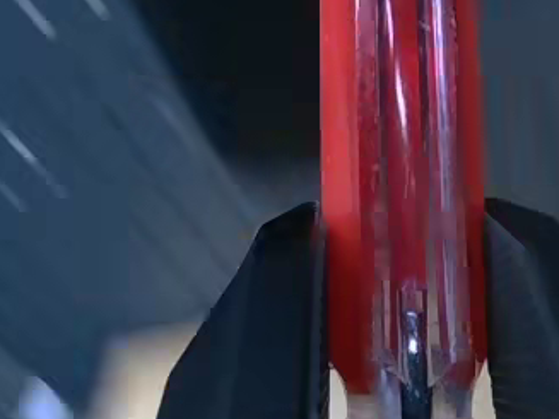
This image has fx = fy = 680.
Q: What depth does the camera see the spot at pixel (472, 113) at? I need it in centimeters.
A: around 9.1cm
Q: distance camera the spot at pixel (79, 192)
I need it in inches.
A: around 13.5in
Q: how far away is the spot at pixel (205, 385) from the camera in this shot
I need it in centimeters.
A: around 6.8cm
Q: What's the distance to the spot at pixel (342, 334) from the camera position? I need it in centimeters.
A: around 9.1cm
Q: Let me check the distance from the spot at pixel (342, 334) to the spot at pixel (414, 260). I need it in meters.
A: around 0.014m
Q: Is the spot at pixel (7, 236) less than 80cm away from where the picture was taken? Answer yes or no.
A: yes
